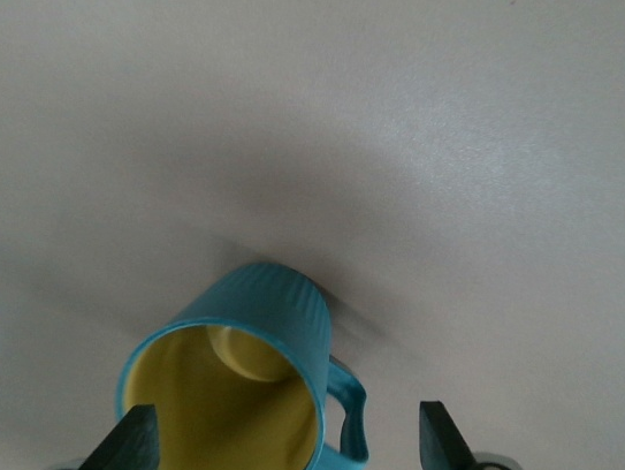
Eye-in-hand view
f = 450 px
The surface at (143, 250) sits 0.26m from the camera.
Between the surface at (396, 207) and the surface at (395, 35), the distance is 0.09m.
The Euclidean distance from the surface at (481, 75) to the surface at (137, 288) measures 0.22m.
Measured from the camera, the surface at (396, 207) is 0.24m away.
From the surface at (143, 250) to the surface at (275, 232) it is 0.08m.
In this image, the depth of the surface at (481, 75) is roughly 0.22m.
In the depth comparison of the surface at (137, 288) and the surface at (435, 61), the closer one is the surface at (435, 61).
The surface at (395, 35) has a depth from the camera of 0.22m.
